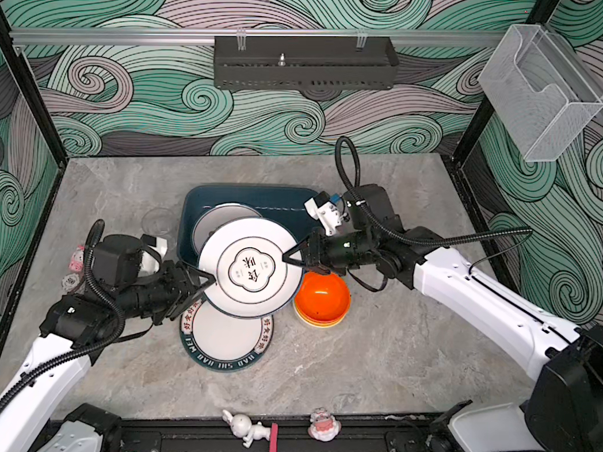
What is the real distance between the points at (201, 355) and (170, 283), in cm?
26.6
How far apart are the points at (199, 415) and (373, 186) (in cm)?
53.8
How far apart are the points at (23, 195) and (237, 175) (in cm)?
57.1
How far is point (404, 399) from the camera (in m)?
0.82
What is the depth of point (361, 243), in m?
0.68
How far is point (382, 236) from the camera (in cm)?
63.9
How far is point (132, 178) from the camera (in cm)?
120.1
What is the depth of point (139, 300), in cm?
62.5
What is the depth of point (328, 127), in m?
1.22
